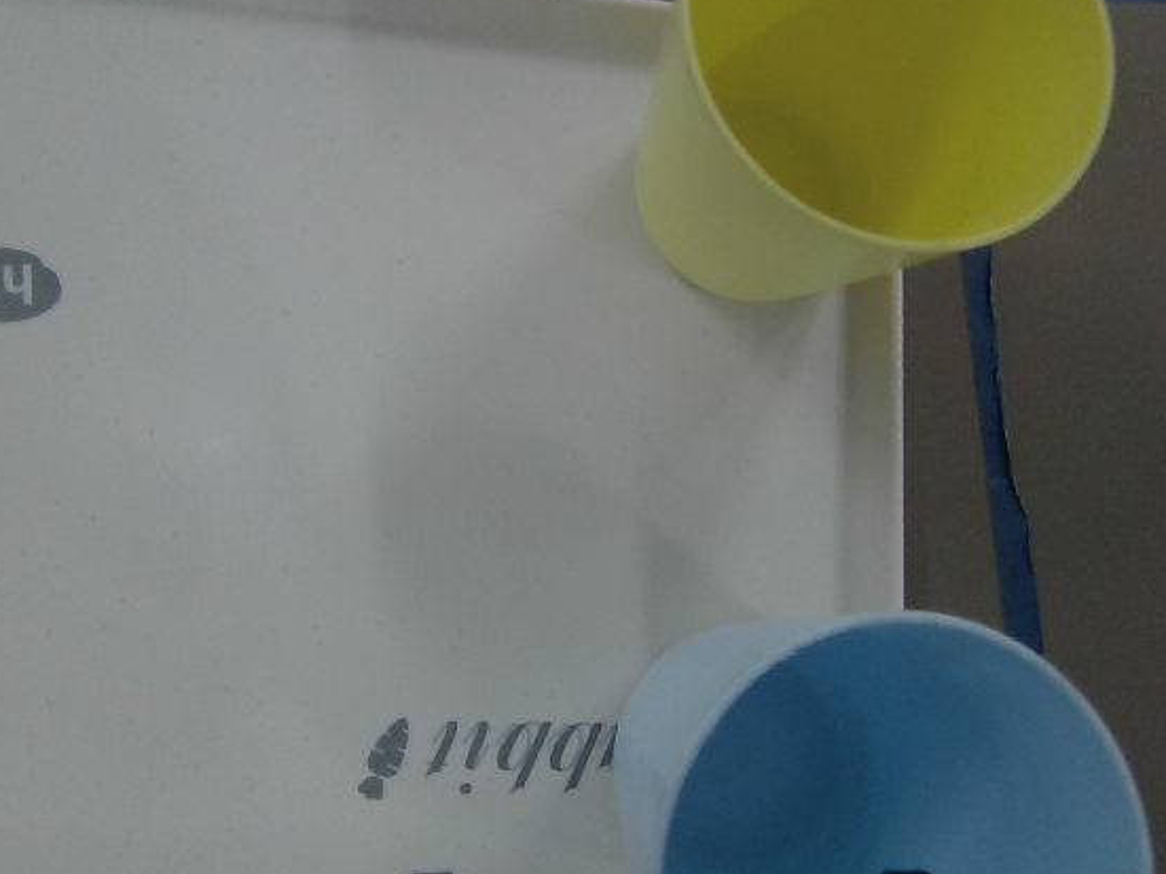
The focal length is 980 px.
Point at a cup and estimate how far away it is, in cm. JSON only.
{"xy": [904, 745], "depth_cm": 20.4}
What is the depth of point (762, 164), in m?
0.24
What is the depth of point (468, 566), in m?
0.22
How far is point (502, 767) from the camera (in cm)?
21.4
